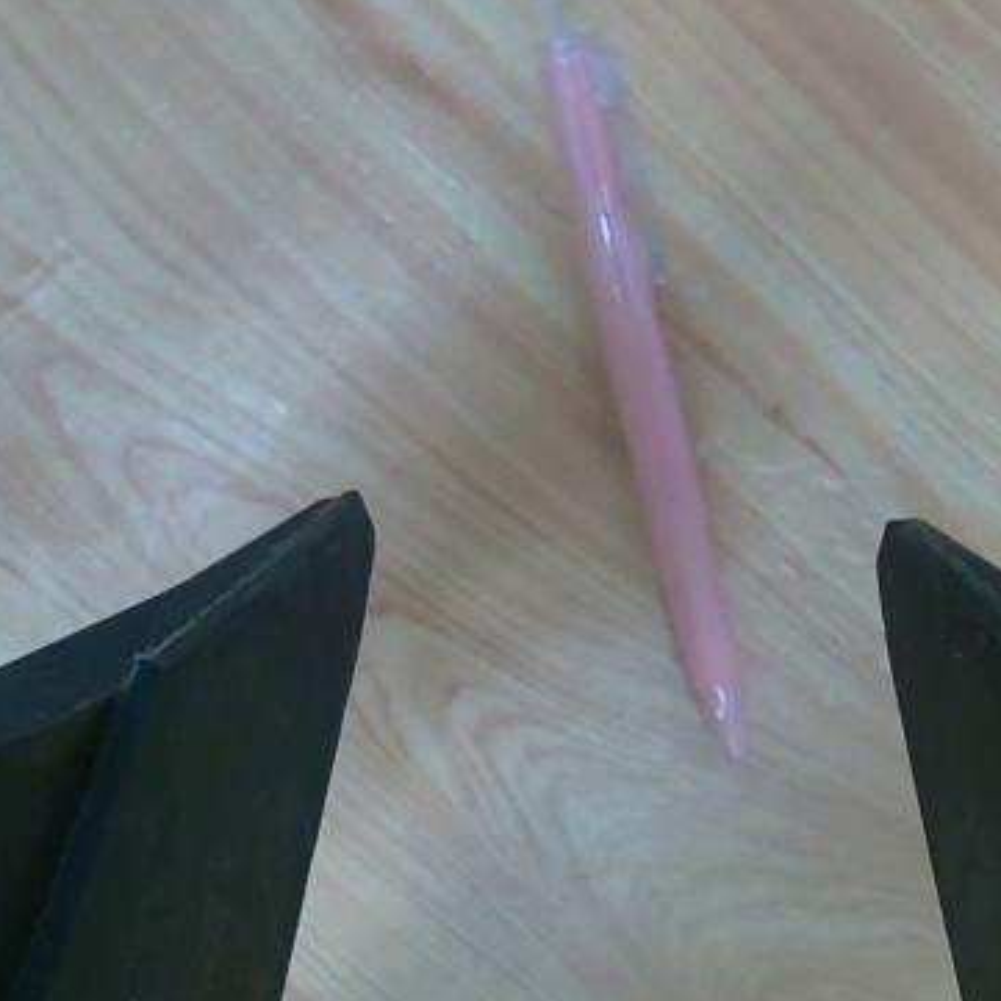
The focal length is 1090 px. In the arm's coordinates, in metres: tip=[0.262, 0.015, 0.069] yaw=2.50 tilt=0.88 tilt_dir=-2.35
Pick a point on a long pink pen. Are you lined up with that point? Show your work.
Long pink pen: at (580, 84)
Going straight down, the gripper lands at: (572, 497)
Error right in the image ≈ -0.001 m
Error up in the image ≈ 0.077 m
Image right, in the arm's axes = (cos(yaw), sin(yaw)) = (cos(2.50), sin(2.50)) = (-0.801, 0.598)
Image up, in the arm's axes = (-sin(yaw), cos(yaw)) = (-0.598, -0.801)
Move = error right * image right + error up * image up = -0.001 * (-0.801, 0.598) + 0.077 * (-0.598, -0.801) = (-0.045, -0.062) m
Goal = tip + move = (0.262, 0.015) + (-0.045, -0.062) = (0.217, -0.047) m
Distance to move = sqrt((-0.045)^2 + (-0.062)^2) = 0.077 m
Lined up (within 0.02 m)? 0.077 >= 0.02, so no
